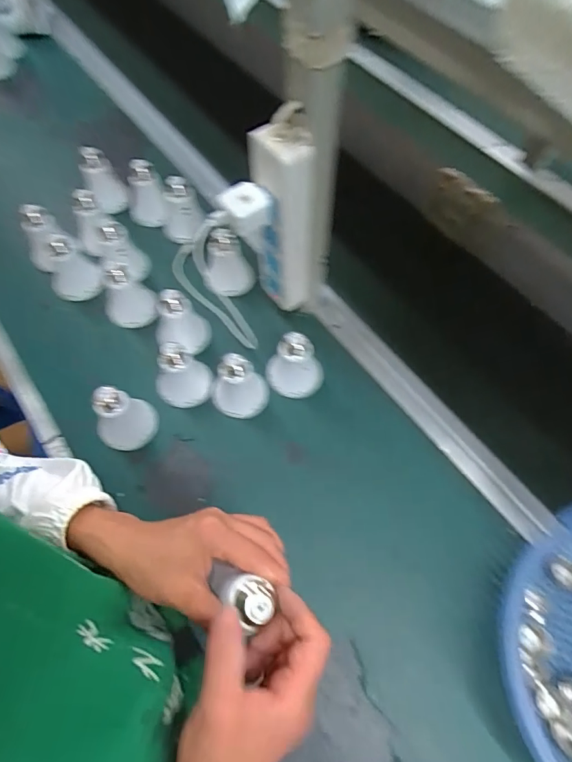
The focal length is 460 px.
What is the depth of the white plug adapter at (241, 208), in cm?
46.9
